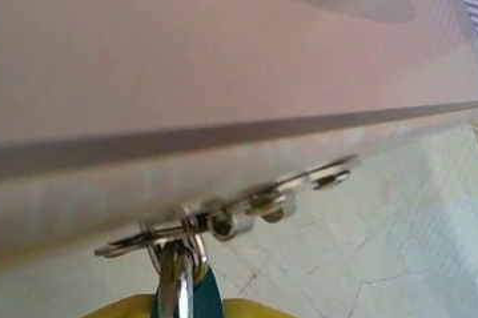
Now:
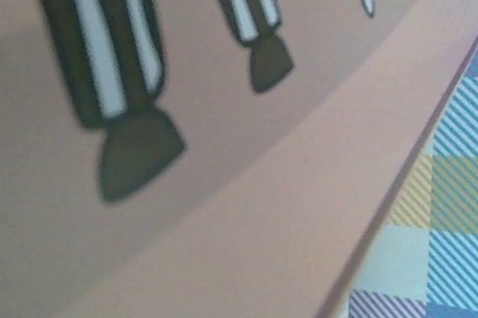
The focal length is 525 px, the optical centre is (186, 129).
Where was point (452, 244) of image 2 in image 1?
out of view
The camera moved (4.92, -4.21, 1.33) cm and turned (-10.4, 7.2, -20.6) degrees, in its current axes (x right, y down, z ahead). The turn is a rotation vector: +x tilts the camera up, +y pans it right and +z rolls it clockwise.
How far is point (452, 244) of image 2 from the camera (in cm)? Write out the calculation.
Match in image 1: out of view, so can't triangulate
Depth by eye ≈ 58.7 cm
